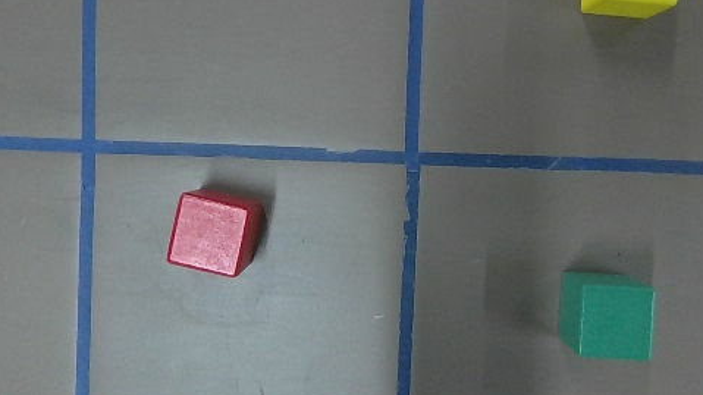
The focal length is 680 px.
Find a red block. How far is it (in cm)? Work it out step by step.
Position in the image: (216, 231)
Endpoints: (175, 223), (257, 241)
Apparent size = √((257 − 175)² + (241 − 223)²) = 84 px
True size ≈ 5.9 cm
Depth = focal length × true size / apparent size = 680 × 5.9 / 84 = 47.8 cm
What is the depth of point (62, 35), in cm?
49.6
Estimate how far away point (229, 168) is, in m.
0.50
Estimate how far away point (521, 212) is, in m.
0.50
